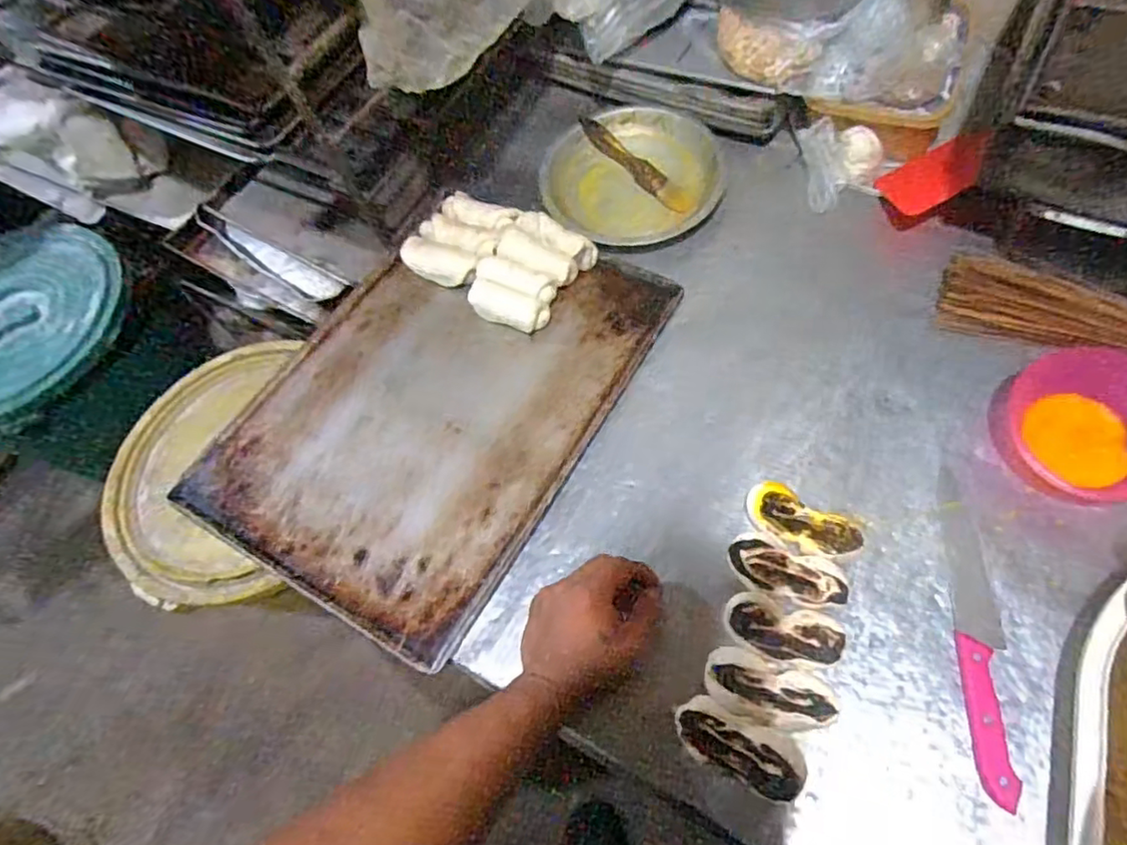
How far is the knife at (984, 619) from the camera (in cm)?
51.0
